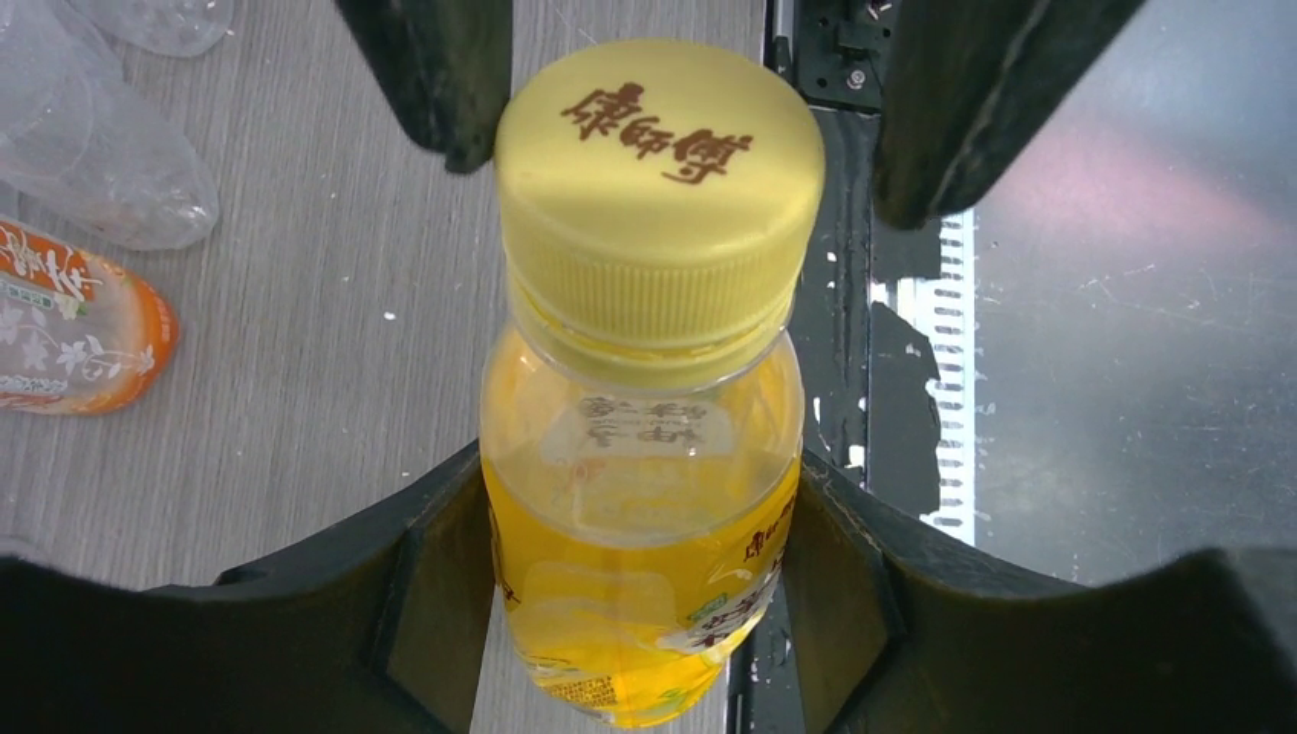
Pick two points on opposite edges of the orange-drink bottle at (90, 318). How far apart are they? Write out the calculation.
Actual size ≈ 6.8 cm
Edges: (90, 253), (90, 415)
Apparent size = 415 − 253 = 162 px
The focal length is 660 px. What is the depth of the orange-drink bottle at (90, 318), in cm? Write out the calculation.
Depth = focal length × actual size ÷ apparent size = 660 × 6.8 ÷ 162 = 27.7 cm
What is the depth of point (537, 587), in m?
0.113
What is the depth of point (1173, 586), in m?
0.040
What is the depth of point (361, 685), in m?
0.073
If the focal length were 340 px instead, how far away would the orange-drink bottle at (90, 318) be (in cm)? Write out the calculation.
Depth = focal length × actual size ÷ apparent size = 340 × 6.8 ÷ 162 = 14.3 cm
